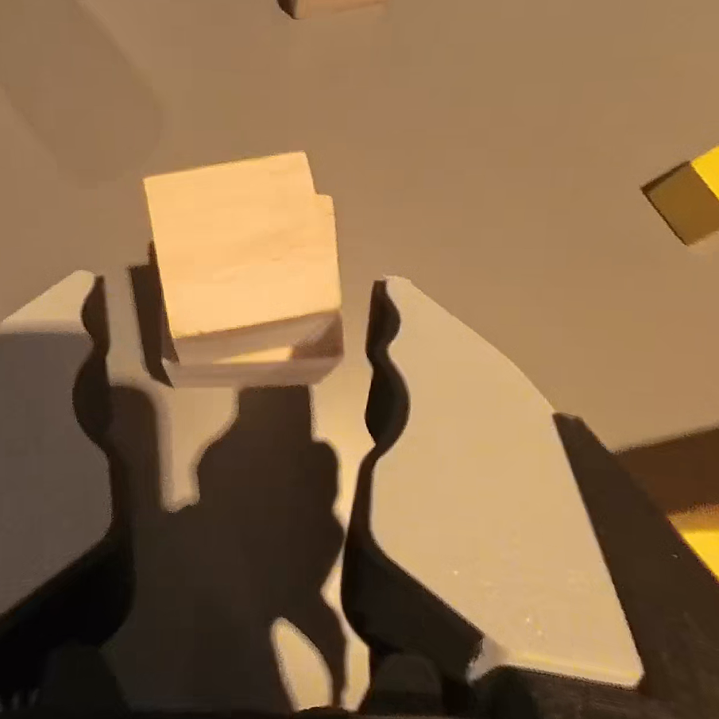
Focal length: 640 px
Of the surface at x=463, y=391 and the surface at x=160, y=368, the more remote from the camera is the surface at x=160, y=368.
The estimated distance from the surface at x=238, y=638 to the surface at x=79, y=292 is 143 millimetres.
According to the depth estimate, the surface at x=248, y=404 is 222 millimetres from the camera.
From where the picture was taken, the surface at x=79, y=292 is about 106 millimetres away.
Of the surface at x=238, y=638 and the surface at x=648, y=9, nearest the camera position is the surface at x=238, y=638.
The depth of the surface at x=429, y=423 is 90 millimetres.
